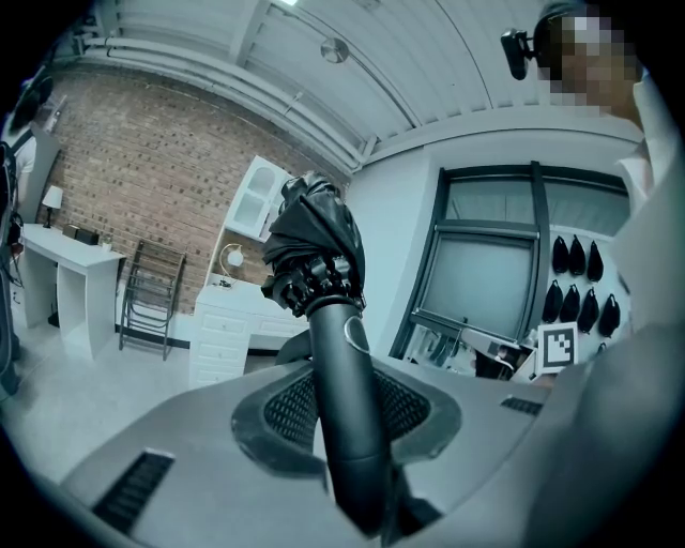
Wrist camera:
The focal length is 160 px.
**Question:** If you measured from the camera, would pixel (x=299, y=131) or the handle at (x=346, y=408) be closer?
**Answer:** The handle at (x=346, y=408)

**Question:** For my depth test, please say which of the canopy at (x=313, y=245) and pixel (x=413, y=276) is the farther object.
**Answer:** Pixel (x=413, y=276)

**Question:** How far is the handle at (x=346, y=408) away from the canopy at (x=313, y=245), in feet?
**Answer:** 0.3 ft

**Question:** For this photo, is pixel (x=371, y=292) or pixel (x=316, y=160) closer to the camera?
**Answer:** Pixel (x=371, y=292)

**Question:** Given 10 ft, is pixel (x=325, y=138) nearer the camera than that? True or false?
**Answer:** True

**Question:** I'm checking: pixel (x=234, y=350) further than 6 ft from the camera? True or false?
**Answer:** False

